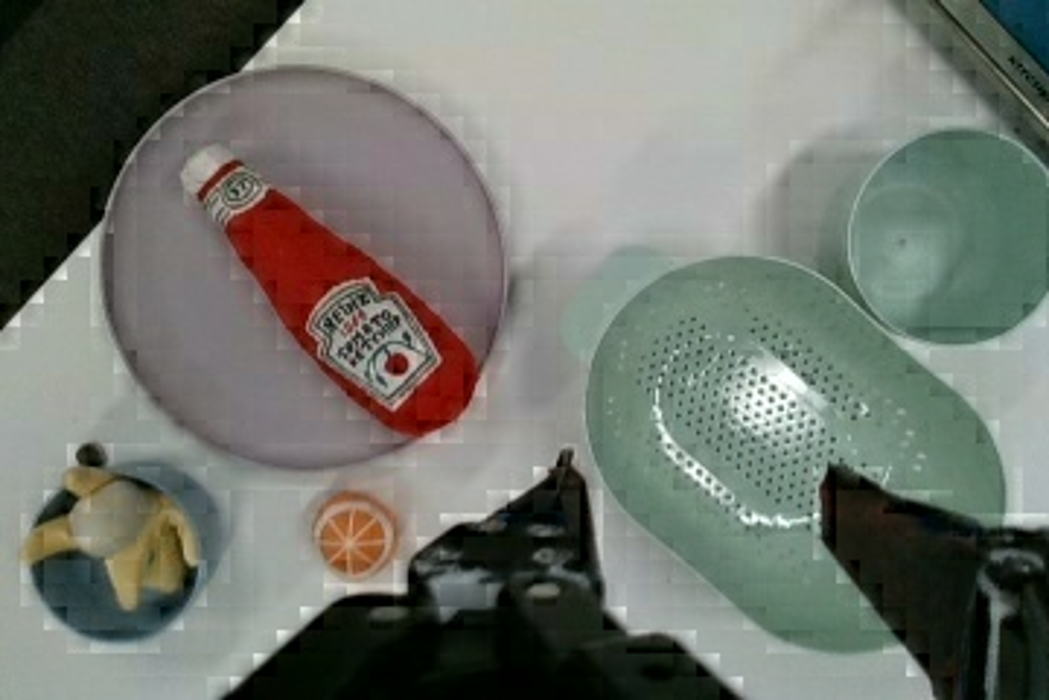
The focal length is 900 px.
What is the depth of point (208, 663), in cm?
58.4
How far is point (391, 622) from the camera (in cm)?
10.3
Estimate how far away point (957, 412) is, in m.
0.52
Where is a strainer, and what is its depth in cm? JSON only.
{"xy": [794, 438], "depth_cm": 56.5}
